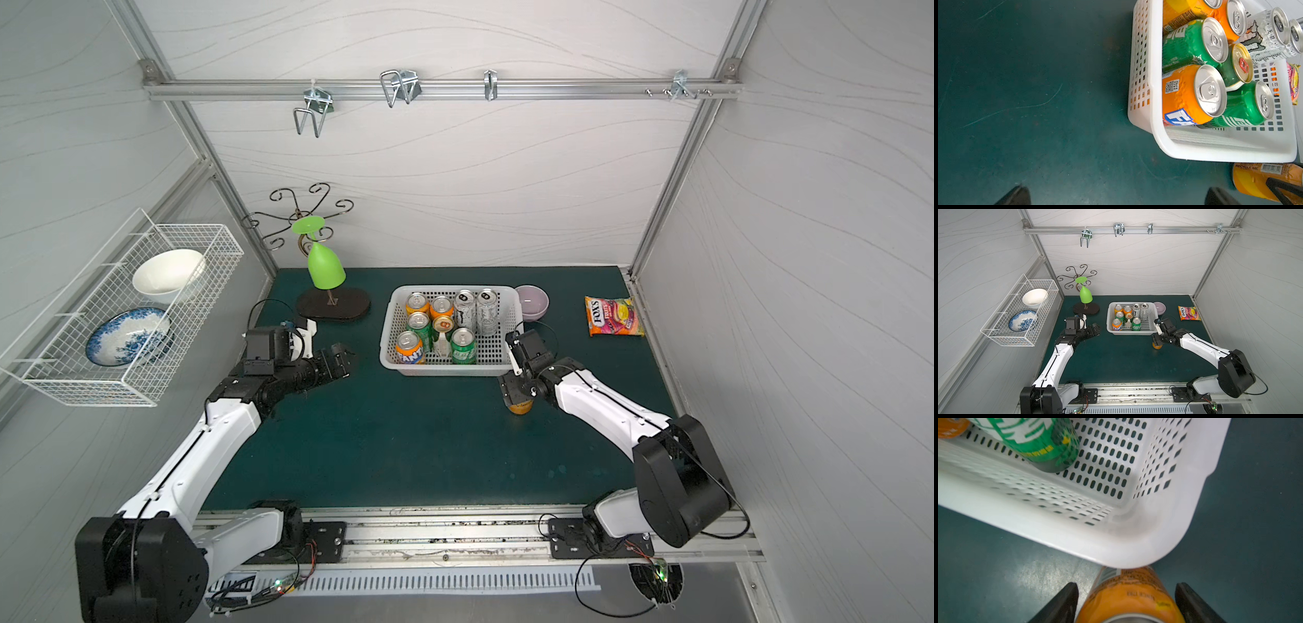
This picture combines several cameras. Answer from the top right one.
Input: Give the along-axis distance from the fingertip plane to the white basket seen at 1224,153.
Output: 4.2 in
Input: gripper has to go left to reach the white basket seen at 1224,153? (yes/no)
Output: No
